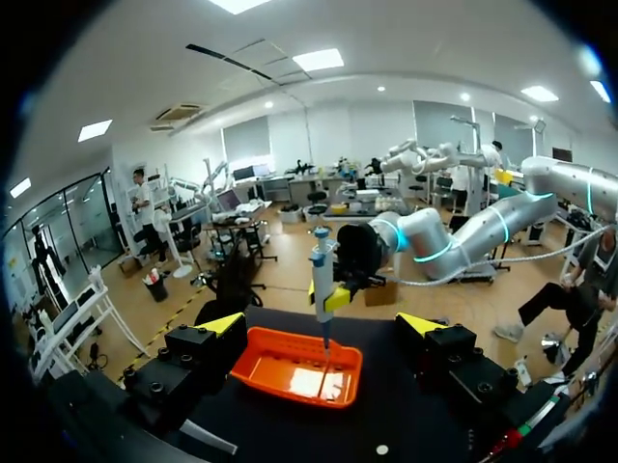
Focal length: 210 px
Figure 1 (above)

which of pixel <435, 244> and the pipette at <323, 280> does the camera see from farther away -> pixel <435, 244>
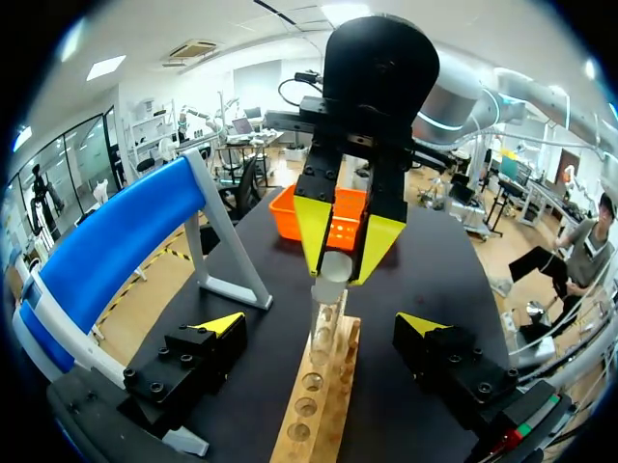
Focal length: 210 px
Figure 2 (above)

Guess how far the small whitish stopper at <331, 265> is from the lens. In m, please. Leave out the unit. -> 0.11
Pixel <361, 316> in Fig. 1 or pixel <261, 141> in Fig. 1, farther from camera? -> pixel <261, 141> in Fig. 1
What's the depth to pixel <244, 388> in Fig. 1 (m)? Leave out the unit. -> 0.39
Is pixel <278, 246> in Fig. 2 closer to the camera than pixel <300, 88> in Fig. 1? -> yes
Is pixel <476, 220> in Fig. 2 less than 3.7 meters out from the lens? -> yes
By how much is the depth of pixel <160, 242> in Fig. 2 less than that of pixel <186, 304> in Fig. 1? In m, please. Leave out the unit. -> 1.68
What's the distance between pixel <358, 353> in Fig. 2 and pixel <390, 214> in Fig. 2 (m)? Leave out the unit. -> 0.25
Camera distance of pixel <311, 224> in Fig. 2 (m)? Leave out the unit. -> 0.11
